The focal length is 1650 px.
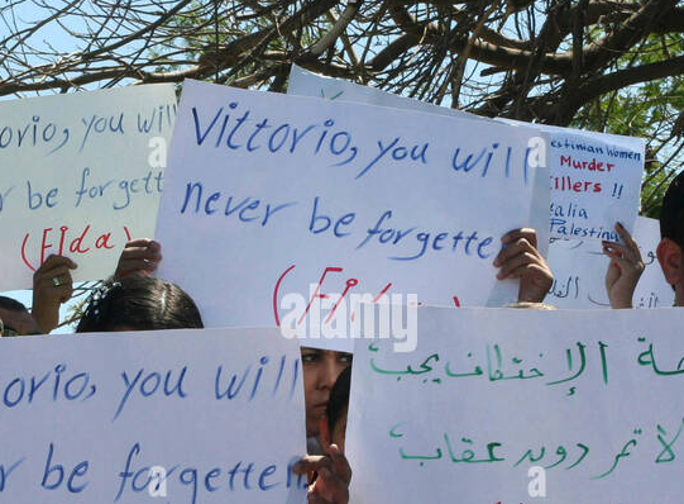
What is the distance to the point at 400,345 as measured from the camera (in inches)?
111

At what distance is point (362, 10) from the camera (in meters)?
6.12

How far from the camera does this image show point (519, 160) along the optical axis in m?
3.59

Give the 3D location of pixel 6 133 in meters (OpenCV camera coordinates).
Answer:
(-0.94, -0.33, 4.65)

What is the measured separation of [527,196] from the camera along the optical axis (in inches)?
140

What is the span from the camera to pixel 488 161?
11.8 ft

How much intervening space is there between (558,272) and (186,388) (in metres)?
2.16

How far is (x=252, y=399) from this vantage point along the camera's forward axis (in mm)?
2715

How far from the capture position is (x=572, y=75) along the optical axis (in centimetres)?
595

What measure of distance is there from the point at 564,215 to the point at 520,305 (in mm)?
1316

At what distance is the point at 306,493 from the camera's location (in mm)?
2699

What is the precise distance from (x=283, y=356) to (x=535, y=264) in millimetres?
926

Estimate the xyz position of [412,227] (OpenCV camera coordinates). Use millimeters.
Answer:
(150, -52, 3508)

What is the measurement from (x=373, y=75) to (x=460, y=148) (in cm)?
269

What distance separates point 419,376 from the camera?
9.22 feet

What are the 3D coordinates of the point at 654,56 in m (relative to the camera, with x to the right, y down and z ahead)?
(1.41, -0.88, 7.53)
